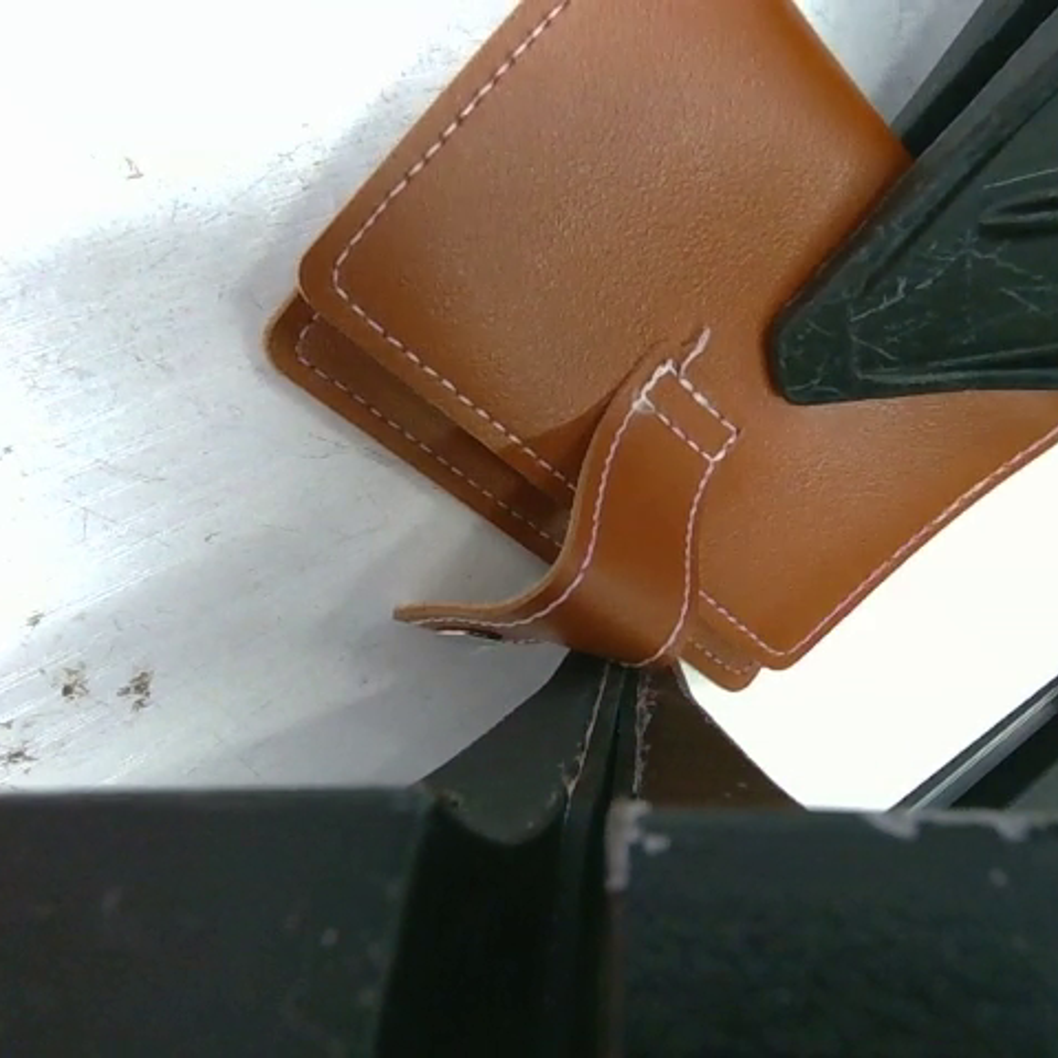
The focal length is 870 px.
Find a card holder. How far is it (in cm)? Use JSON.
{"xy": [538, 303], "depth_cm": 11.3}
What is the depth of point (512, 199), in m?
0.107
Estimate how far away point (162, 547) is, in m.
0.112
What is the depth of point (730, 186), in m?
0.116
